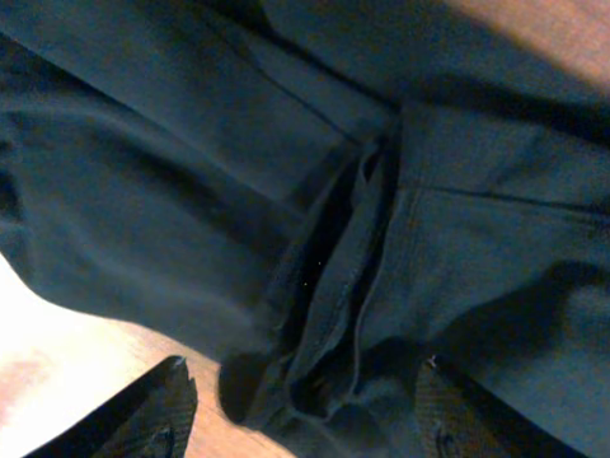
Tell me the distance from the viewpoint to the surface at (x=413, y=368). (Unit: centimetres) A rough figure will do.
~19cm
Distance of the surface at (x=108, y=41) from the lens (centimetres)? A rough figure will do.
~19cm
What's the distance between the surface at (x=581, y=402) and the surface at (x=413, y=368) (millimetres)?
~68mm
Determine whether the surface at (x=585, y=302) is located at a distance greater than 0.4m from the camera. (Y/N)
N
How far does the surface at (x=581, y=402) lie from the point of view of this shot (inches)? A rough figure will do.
~7in
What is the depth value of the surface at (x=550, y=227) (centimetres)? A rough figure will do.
~16cm
